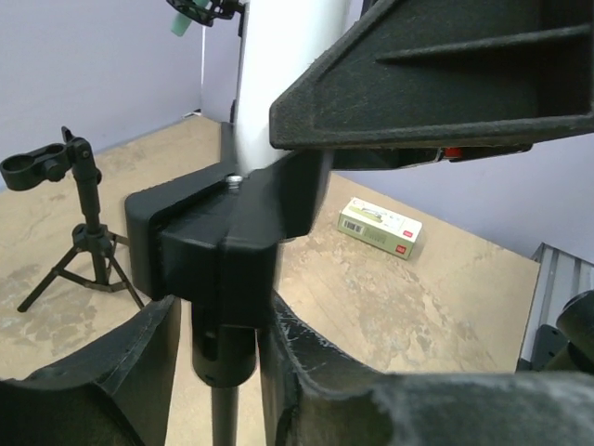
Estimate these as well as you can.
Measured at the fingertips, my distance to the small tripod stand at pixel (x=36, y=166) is 25.2 cm.
